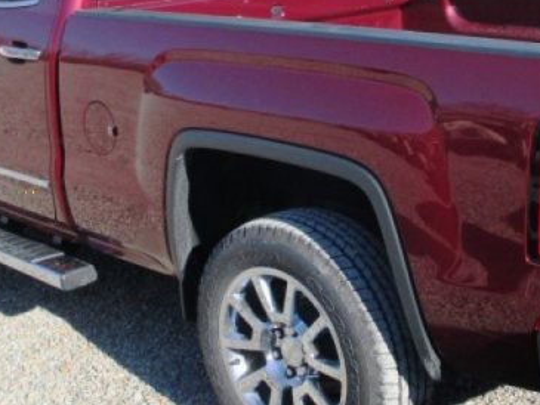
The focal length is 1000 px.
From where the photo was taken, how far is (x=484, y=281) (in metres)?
2.63

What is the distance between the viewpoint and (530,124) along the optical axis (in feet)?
7.93

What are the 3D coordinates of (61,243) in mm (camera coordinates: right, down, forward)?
(-853, 163, 4184)

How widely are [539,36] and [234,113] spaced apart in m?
2.04

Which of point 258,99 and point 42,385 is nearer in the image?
point 258,99

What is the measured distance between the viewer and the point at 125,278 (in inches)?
199

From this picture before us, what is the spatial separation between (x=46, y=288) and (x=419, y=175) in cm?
279

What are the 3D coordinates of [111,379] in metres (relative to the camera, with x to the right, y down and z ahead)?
(-0.62, 0.69, 4.06)

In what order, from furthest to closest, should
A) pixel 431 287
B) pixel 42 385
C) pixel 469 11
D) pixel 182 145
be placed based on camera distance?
pixel 469 11, pixel 42 385, pixel 182 145, pixel 431 287

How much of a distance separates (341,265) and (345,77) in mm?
560

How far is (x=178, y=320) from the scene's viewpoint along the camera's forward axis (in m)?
4.57

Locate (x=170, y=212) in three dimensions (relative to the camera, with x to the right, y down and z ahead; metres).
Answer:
(-0.34, 0.03, 3.47)

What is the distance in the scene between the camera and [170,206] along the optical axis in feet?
11.4

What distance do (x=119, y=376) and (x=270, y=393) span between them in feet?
2.92

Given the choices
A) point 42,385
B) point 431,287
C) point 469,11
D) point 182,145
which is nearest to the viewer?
point 431,287

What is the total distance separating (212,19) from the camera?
10.7 feet

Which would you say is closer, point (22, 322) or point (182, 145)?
point (182, 145)

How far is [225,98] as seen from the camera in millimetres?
3153

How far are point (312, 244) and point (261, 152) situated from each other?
32 centimetres

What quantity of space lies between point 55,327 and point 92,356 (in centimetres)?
38

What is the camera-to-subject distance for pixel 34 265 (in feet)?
12.9

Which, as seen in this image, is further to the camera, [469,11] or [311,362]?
[469,11]

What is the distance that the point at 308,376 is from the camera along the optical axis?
3242mm
